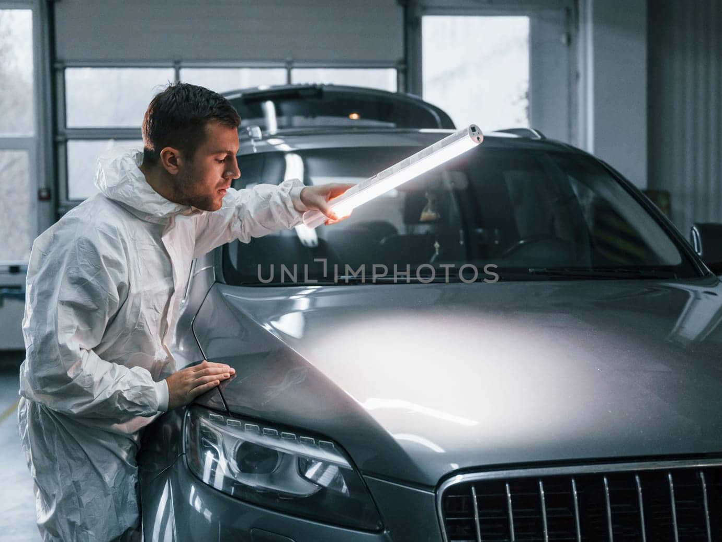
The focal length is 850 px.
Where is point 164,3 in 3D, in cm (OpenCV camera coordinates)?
(-192, -261, 837)

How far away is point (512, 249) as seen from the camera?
2896 mm

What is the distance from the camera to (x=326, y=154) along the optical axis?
9.08 feet

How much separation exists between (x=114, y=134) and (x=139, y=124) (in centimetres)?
29

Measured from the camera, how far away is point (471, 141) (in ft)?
5.51

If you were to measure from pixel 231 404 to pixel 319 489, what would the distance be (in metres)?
0.29

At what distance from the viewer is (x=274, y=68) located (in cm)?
842

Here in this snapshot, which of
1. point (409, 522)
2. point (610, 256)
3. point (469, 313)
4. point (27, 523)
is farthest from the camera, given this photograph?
point (27, 523)

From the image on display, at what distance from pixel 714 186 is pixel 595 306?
26.2 ft

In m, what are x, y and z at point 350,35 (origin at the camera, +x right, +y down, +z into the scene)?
(-0.10, -2.33, 8.47)

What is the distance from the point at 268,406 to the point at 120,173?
2.12 feet

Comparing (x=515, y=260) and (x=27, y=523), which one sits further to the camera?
(x=27, y=523)

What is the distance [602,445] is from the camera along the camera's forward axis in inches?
58.6

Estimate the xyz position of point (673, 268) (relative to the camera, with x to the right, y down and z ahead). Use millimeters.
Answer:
(929, -6, 2521)

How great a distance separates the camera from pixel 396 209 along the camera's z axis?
14.9 ft

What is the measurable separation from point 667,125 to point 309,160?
751 centimetres

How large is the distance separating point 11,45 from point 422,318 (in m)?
7.51

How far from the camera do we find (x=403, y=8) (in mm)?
8548

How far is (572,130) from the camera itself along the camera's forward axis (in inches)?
363

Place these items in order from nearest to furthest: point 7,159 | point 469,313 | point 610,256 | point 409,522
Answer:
point 409,522 < point 469,313 < point 610,256 < point 7,159

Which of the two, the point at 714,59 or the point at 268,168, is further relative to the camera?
the point at 714,59

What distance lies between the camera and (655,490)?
149 cm

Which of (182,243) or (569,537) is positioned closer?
(569,537)
